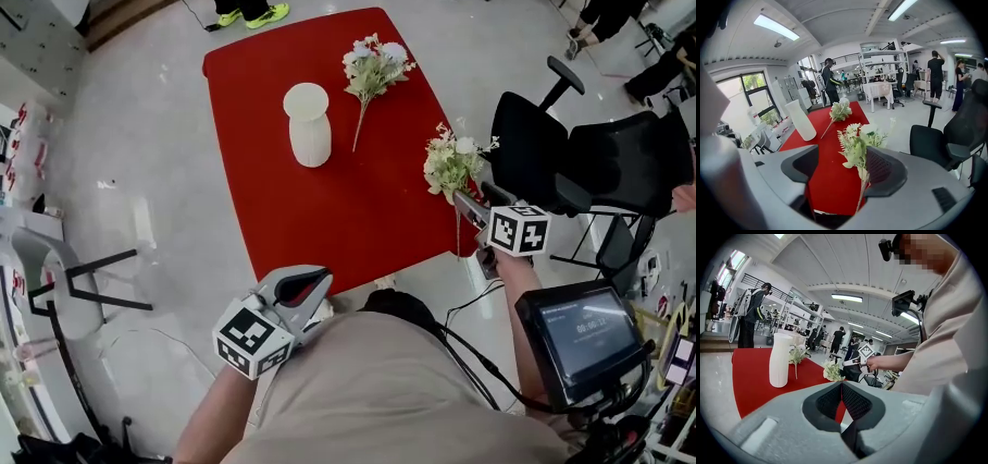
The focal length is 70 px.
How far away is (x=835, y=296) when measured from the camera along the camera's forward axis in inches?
84.76

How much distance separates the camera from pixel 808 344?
2.40m

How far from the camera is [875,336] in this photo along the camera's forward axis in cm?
503.8

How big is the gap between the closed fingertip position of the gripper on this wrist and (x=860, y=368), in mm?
283

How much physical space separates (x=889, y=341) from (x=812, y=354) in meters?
5.46

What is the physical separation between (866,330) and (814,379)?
5.43 m

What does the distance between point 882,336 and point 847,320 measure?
117.87 inches

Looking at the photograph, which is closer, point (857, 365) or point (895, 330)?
point (857, 365)

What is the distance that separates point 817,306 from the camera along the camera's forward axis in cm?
656.8

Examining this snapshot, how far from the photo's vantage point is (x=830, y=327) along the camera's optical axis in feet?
17.07

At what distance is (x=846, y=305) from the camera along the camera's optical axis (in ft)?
10.79

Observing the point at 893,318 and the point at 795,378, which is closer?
the point at 795,378

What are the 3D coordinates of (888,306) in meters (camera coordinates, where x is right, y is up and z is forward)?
(1.718, 1.583, 2.051)

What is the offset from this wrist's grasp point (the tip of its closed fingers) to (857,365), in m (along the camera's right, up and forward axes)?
(0.077, -0.048, 0.268)

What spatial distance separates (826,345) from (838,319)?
8.300 ft

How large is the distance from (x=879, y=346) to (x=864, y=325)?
7.058 ft

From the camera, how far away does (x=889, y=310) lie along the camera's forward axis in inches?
91.21

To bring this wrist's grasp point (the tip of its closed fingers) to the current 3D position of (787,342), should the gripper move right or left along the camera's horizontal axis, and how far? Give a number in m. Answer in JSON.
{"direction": "left", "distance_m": 0.225}

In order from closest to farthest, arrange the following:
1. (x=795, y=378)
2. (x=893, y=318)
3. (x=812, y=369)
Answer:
(x=795, y=378), (x=812, y=369), (x=893, y=318)

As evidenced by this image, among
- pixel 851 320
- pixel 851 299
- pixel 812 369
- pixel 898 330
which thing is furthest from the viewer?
pixel 851 320

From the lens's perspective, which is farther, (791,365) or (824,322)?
(824,322)

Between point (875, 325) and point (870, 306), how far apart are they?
2163 millimetres

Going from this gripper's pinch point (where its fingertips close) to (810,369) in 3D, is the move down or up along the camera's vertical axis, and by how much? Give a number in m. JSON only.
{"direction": "down", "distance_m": 0.117}

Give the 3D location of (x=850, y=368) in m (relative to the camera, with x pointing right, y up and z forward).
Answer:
(0.153, -0.430, 1.398)

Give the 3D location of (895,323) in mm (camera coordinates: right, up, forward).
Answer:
(2842, 1312, 3022)

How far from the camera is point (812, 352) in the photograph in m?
3.14

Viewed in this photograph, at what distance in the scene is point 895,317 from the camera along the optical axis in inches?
98.51
